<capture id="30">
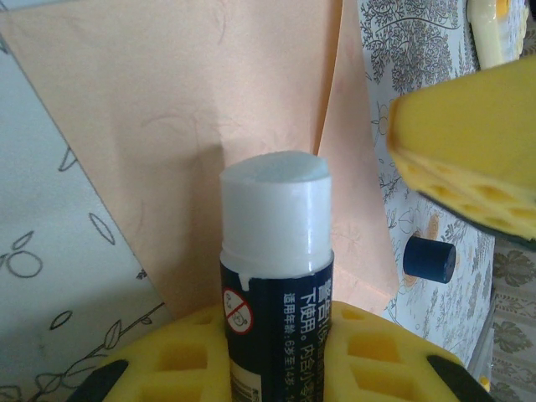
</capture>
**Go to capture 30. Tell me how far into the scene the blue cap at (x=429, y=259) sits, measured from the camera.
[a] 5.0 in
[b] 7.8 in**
[b]

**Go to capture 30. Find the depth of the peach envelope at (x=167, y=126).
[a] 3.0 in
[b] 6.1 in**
[a]

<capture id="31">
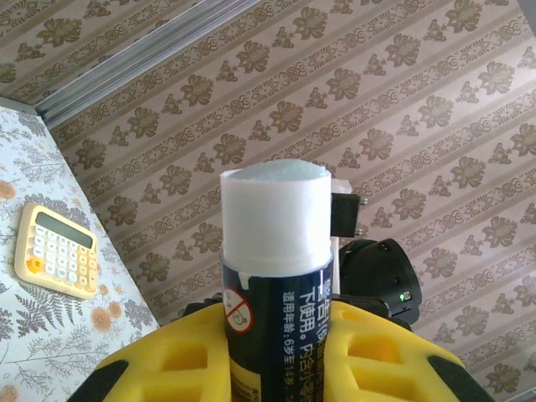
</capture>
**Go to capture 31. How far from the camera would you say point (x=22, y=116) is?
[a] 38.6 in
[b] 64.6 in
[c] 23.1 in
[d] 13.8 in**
[c]

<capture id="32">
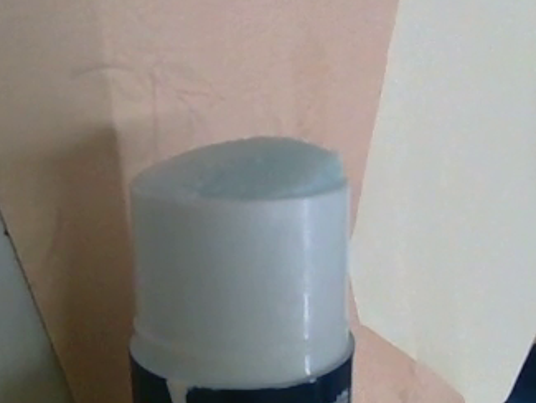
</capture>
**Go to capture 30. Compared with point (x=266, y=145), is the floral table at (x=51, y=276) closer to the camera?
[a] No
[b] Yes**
[b]

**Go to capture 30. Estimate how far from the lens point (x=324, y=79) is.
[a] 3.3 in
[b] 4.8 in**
[b]

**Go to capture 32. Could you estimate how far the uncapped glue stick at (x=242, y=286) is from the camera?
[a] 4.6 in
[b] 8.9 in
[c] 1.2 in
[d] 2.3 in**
[d]

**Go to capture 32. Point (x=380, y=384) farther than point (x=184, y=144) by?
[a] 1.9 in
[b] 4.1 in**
[a]

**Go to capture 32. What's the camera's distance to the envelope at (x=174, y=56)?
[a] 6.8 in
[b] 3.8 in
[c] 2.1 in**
[b]

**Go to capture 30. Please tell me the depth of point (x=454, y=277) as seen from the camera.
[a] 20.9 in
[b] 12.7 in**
[b]

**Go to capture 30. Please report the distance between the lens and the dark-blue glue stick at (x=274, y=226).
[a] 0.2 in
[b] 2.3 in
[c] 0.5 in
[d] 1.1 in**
[b]

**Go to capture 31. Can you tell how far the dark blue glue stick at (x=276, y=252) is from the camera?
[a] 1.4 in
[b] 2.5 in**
[b]

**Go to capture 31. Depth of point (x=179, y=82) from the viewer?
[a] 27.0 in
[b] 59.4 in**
[a]

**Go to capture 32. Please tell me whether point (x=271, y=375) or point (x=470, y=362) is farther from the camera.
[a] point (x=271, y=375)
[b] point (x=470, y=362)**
[b]

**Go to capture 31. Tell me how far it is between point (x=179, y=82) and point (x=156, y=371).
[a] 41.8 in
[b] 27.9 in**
[b]

